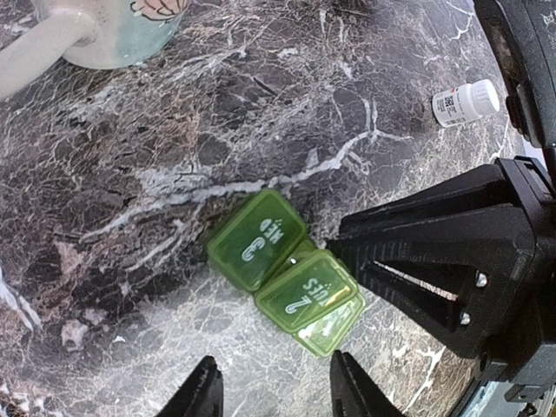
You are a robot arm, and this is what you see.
If a photographer sorted just the white plastic pill bottle at pixel x=470, y=102 and the teal mug into near and far layers, would the teal mug go in the background or the foreground?

The foreground.

If this image were projected onto a see-through screen, is the white plastic pill bottle at pixel x=470, y=102 on the left or right for viewers behind the screen?

Left.

At a constant speed, which of the teal mug or the white plastic pill bottle at pixel x=470, y=102 would the camera reach sooner if heading straight for it?

The teal mug.

If this photo were mirrored by mistake, on which side of the teal mug would the white plastic pill bottle at pixel x=470, y=102 appear, left or right?

Left.

Of the lid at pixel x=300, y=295 or the teal mug, which one would someone be wrong to call the one on the left in this photo?

The lid.

